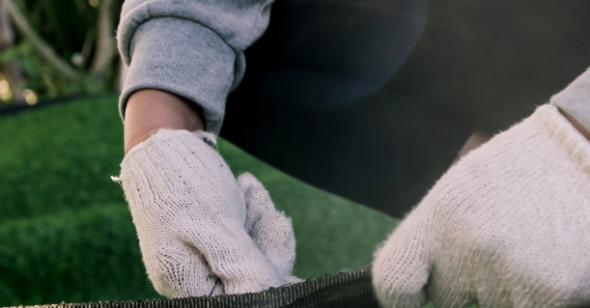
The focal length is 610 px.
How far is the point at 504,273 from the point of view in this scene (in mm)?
474

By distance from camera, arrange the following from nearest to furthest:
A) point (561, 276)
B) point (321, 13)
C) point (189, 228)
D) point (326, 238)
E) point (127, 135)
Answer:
point (561, 276) → point (189, 228) → point (127, 135) → point (321, 13) → point (326, 238)

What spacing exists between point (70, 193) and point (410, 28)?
1268 mm

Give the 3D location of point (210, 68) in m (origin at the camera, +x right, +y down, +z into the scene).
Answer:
(-0.11, -0.11, 0.78)

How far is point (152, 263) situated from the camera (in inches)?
24.4

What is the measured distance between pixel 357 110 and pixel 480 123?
0.58 feet

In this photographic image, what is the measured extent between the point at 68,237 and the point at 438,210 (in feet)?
4.29

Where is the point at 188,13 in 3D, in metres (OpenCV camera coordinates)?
(-0.13, -0.17, 0.76)

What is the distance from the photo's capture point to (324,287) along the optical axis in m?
0.51

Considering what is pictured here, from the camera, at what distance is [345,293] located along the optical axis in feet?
1.70

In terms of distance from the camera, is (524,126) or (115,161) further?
(115,161)

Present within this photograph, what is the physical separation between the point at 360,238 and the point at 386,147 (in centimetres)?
85

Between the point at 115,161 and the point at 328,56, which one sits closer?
the point at 328,56

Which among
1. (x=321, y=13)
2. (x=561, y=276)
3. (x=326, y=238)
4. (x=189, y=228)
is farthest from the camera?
(x=326, y=238)

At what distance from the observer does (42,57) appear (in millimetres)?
3070

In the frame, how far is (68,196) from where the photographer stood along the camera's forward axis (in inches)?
70.0

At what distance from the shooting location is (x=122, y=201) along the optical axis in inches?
69.5

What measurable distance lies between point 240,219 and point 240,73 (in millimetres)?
272

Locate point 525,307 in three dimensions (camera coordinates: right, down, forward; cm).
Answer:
(18, 12, 48)

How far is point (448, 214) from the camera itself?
1.63ft

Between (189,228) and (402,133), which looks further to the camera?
(402,133)

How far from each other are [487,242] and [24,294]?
1.37 metres

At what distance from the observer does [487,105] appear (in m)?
0.85
